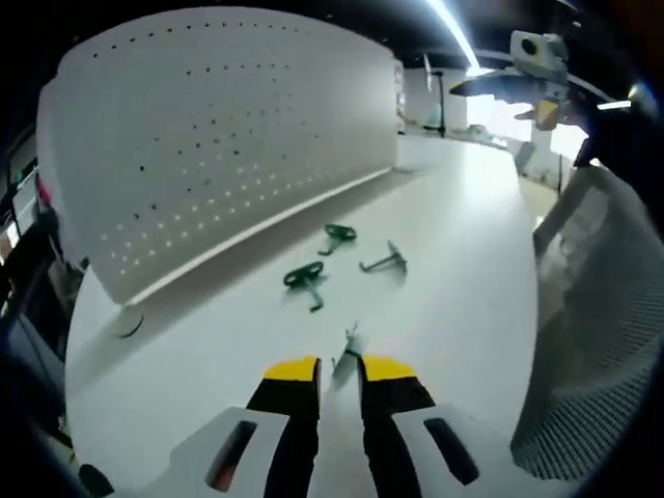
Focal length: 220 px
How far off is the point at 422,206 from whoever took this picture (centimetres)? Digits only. 36.1
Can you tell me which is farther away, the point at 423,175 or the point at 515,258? point at 423,175
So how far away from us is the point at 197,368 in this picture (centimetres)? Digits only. 13.9
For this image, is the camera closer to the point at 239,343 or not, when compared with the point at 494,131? yes
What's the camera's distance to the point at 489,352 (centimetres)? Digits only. 13.2
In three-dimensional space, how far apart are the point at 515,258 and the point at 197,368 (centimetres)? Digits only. 37.4
